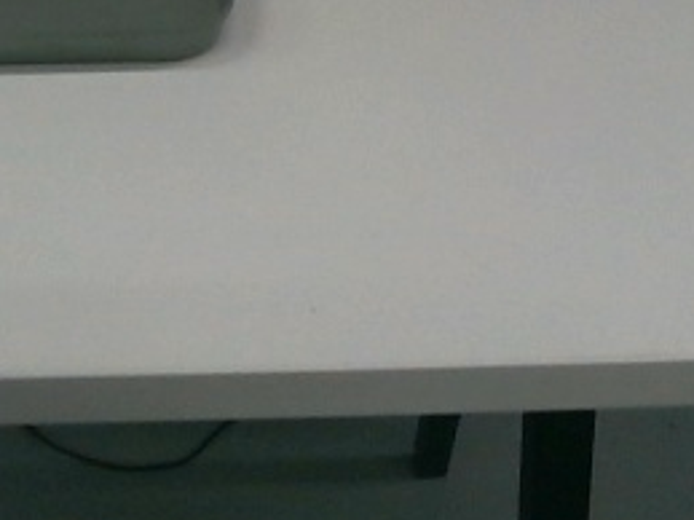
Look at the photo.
point column 486, row 44 distance to camera - 51 cm
point column 534, row 486 distance to camera - 65 cm
point column 338, row 213 distance to camera - 38 cm
